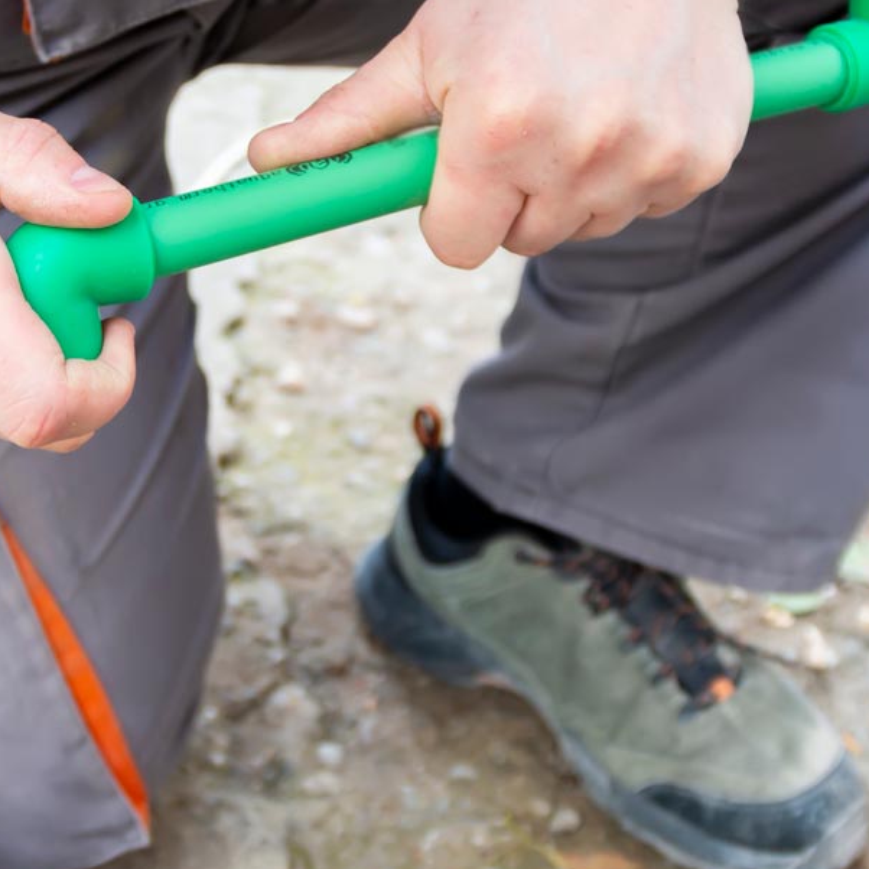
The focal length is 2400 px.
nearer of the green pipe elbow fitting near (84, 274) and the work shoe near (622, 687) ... green pipe elbow fitting
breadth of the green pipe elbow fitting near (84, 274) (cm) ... 4.1
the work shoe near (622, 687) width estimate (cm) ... 9.1
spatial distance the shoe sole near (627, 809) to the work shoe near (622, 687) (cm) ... 5.3
